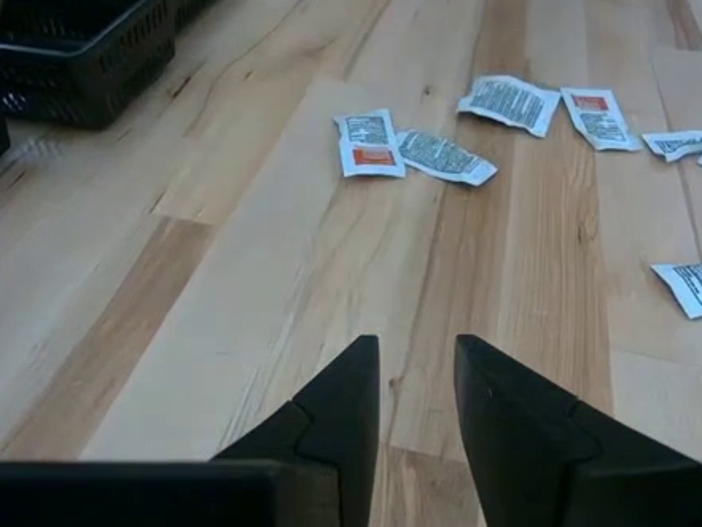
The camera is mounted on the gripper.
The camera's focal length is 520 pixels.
What left/right and up/down correction puts the orange-label packet at (371, 156) dead ahead of the jaws? No need to be exact. 1 centimetre left, 2 centimetres up.
How much does the wrist need to advance for the fingertips to be even with the orange-label packet at (371, 156)? No need to be exact. Around 19 centimetres.
